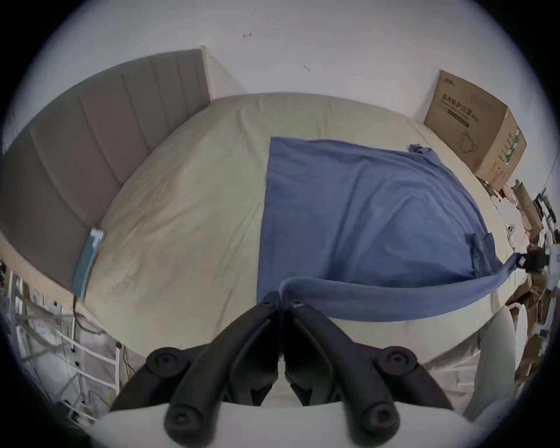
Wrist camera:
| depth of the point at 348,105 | 66.6 centimetres |
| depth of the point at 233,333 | 6.2 centimetres |
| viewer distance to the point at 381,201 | 27.7 centimetres |
